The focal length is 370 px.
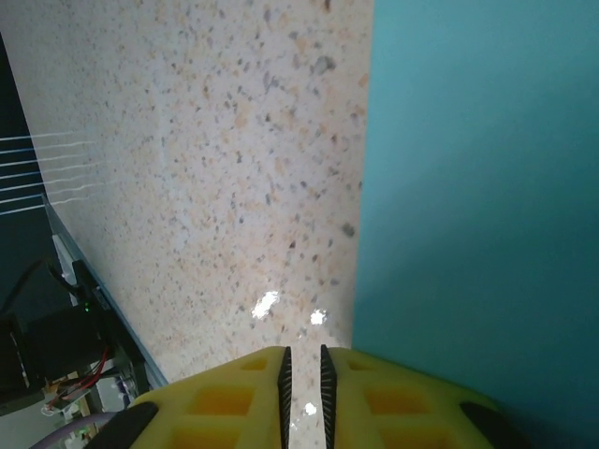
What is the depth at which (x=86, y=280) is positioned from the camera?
407 millimetres

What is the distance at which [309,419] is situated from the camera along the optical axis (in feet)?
0.410

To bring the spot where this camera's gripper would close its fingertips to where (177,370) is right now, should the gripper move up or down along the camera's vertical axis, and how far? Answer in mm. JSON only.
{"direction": "down", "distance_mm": 59}

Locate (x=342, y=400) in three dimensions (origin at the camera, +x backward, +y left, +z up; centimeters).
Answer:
(-6.4, -0.7, -3.0)

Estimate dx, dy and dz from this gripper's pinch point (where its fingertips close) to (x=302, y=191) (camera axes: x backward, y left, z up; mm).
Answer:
(-2, 1, 44)

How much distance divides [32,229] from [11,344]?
0.326 meters

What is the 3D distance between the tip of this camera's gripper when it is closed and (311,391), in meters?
0.032

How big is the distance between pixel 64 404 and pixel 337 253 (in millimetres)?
385

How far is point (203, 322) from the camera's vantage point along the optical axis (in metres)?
0.176

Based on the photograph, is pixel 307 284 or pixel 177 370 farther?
pixel 177 370

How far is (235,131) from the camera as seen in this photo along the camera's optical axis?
11.1 cm

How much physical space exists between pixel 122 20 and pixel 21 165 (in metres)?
0.501

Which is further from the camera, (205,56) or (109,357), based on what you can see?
(109,357)

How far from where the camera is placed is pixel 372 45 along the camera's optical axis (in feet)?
0.222

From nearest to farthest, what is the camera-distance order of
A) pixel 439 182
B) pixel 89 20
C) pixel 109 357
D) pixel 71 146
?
pixel 439 182 → pixel 89 20 → pixel 71 146 → pixel 109 357

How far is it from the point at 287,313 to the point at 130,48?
0.426ft

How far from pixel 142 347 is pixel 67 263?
1.017ft

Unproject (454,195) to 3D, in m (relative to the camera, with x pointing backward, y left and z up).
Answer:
(-0.062, -0.026, 0.005)

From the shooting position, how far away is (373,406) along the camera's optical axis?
70mm

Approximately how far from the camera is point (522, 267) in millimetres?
56

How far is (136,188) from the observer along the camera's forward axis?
0.200 metres

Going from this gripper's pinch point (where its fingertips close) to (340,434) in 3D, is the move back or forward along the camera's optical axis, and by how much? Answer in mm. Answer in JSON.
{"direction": "back", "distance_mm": 27}

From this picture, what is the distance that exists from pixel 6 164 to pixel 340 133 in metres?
0.616

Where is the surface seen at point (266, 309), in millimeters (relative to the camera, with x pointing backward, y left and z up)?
(-126, 12, -28)

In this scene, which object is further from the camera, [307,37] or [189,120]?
[189,120]

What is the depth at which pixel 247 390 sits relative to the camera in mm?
68

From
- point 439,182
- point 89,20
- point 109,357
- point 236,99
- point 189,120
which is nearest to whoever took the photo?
point 439,182
